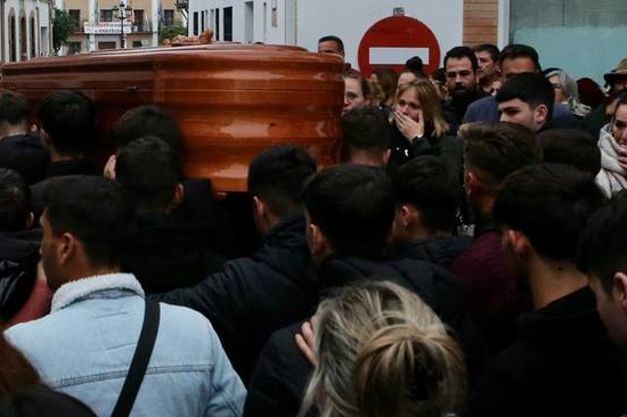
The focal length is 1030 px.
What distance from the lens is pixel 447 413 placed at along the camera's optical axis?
1.81 meters

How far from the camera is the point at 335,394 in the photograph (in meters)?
1.80

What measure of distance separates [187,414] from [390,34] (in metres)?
5.95

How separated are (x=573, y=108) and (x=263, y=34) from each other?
11.5 m

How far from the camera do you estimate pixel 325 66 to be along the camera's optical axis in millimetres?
4393

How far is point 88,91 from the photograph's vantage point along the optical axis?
15.0 ft

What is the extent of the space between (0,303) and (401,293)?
1328mm

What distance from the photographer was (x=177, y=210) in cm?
359

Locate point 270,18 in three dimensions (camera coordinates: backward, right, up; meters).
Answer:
(-15.85, -0.65, 2.95)

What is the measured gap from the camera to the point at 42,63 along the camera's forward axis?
5054mm

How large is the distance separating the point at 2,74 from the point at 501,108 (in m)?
2.80

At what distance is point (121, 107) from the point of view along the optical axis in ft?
14.5

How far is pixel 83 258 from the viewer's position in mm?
2417

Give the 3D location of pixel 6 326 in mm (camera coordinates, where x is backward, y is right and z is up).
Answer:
(-2730, -828, -323)

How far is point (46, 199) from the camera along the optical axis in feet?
7.96

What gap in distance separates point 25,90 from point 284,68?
1.75m

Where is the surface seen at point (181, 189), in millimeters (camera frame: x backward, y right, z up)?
(-3616, -464, 65)
